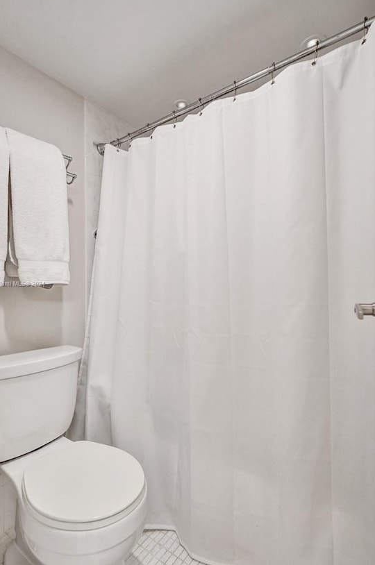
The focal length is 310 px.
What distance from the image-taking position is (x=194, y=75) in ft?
5.03

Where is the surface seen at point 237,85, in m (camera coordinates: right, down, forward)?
(0.19, -0.77, 1.22)

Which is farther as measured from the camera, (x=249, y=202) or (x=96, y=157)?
(x=96, y=157)

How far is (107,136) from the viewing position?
1.81 metres

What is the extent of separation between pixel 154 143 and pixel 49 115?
0.56 m

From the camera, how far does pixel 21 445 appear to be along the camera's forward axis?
1.19 m

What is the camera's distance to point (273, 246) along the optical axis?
3.69 ft

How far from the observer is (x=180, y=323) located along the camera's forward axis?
4.51 feet

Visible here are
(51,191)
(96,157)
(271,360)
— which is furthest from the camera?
(96,157)

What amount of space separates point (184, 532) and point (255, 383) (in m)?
0.73

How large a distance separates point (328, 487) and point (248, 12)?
1723mm

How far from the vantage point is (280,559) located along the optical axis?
108 cm

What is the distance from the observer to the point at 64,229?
1415 millimetres

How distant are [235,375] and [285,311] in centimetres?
33

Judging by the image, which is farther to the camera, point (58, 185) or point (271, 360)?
point (58, 185)

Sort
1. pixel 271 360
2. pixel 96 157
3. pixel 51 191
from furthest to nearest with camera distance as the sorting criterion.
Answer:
pixel 96 157 > pixel 51 191 > pixel 271 360

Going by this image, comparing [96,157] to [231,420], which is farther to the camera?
[96,157]

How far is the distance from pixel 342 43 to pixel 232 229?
936 millimetres

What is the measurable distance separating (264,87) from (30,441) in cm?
165

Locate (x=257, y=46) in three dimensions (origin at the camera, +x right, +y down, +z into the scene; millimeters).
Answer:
(305, -1032, 1366)

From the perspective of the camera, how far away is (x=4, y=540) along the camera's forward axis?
1280 millimetres

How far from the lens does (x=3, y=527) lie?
1297 mm

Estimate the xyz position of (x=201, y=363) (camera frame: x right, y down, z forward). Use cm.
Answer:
(6, 33, 126)
